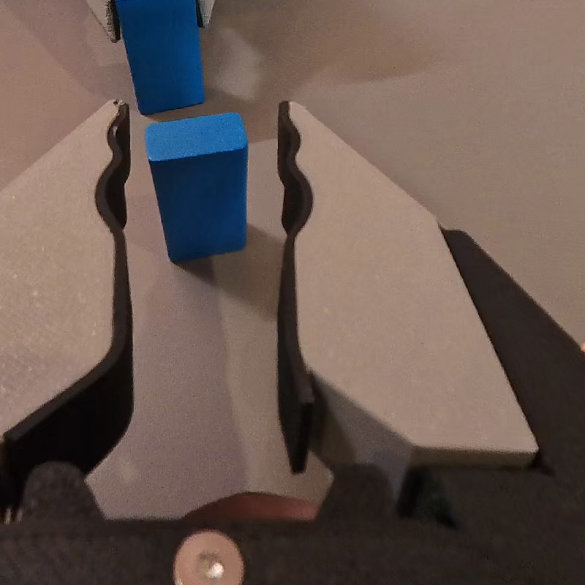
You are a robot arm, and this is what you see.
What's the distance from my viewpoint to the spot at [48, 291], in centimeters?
7.9 cm.

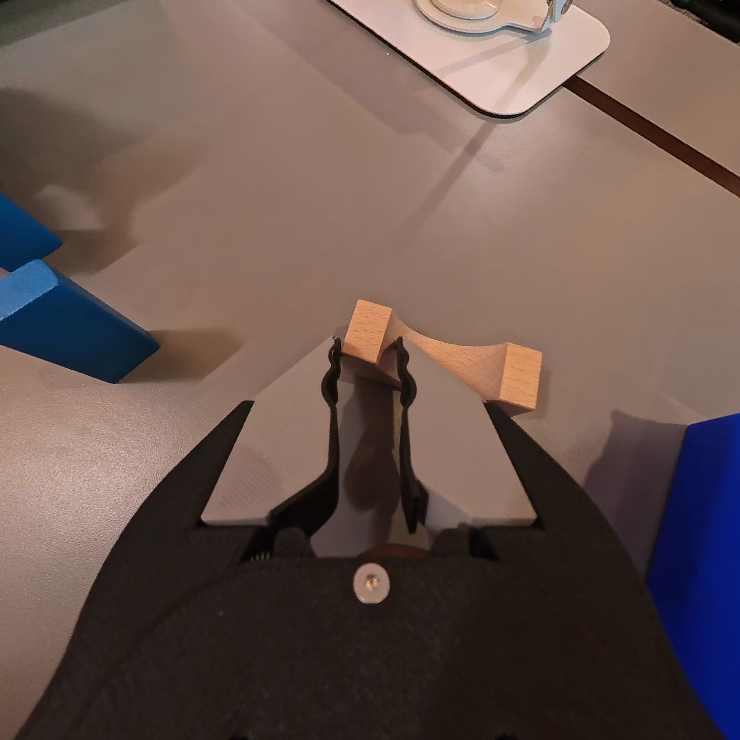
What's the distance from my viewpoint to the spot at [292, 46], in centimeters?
24.3 cm.

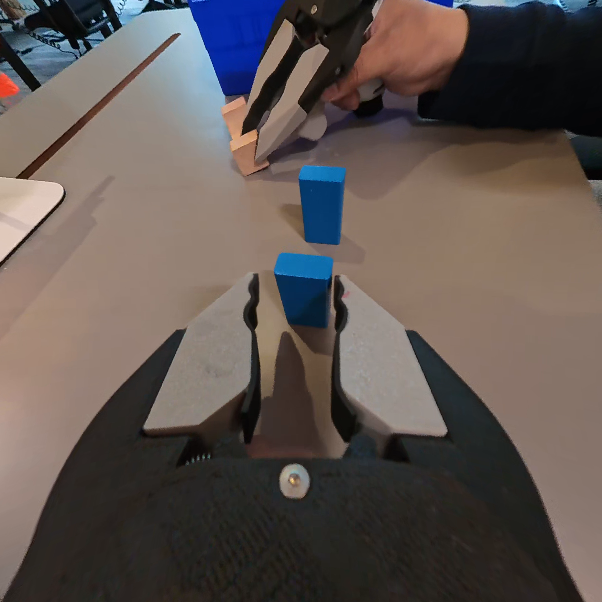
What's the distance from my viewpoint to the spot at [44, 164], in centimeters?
32.0 cm.

